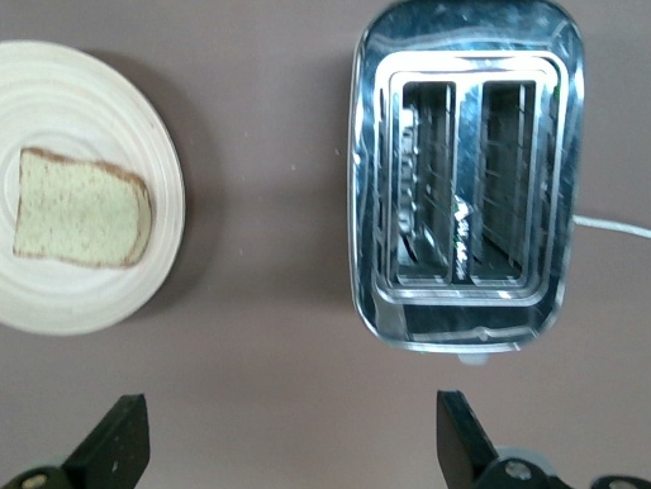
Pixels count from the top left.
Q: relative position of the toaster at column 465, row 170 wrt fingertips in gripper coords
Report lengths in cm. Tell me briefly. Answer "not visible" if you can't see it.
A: That's 10.8 cm right, 7.5 cm up and 17.7 cm forward.
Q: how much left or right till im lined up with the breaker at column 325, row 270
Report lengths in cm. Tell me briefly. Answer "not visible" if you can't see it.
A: not visible
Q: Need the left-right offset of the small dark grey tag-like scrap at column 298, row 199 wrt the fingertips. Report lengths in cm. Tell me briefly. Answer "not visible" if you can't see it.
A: not visible
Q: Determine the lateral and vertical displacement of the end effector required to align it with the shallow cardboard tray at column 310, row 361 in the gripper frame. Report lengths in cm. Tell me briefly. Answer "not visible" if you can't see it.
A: not visible
